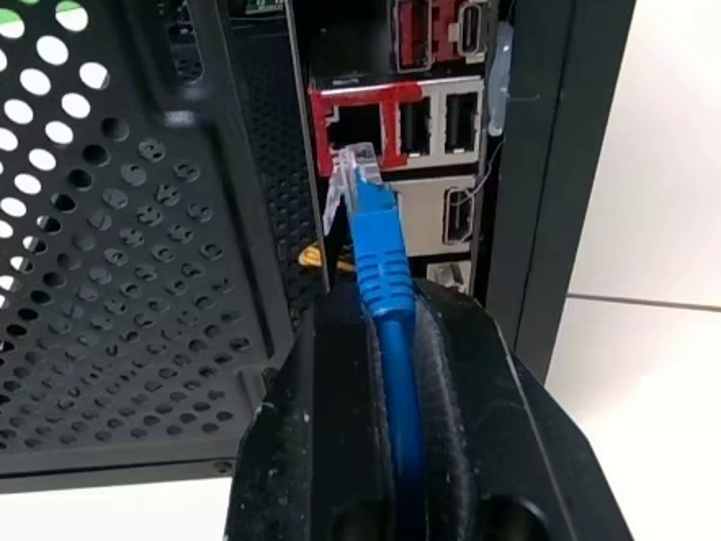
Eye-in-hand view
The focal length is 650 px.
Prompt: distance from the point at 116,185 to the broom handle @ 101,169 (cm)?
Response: This photo doesn't show any broom handle.

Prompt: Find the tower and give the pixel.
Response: 18,178

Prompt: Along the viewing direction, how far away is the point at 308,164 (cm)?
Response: 12.4 cm

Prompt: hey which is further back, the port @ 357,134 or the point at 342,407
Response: The port @ 357,134

